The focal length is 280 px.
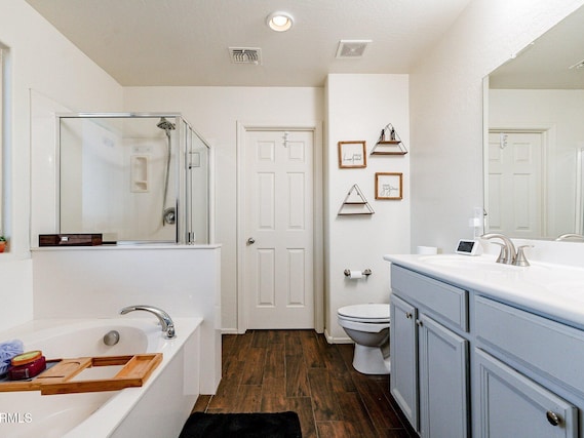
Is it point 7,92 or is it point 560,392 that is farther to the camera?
point 7,92

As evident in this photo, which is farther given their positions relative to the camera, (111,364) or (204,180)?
(204,180)

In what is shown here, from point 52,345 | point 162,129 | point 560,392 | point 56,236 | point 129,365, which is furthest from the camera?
point 162,129

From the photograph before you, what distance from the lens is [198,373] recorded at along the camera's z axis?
168 cm

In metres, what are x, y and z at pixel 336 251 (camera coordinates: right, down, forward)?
(0.39, 0.29, 2.49)

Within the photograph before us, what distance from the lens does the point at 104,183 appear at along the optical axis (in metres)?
2.11

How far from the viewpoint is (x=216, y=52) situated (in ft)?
7.12

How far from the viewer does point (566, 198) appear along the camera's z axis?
119 cm

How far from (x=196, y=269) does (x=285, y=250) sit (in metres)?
1.18

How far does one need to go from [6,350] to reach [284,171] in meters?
2.23

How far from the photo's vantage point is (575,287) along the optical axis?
905 millimetres

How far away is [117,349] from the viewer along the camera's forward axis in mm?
1524

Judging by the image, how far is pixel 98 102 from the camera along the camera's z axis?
2312mm

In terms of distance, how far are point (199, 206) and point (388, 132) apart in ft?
5.74

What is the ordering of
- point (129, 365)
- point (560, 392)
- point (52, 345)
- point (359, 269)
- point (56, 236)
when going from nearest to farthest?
point (560, 392) < point (129, 365) < point (52, 345) < point (56, 236) < point (359, 269)

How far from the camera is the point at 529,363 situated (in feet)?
2.35

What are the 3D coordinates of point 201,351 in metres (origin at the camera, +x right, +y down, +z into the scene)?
(-0.55, 0.81, 1.71)

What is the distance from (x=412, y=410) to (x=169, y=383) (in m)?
1.10

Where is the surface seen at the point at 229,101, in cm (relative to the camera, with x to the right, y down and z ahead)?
(-61, -114, 272)

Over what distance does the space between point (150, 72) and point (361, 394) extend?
2964 millimetres

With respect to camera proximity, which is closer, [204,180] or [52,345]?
[52,345]

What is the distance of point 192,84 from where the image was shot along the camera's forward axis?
2666mm

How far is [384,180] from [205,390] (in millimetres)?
2086
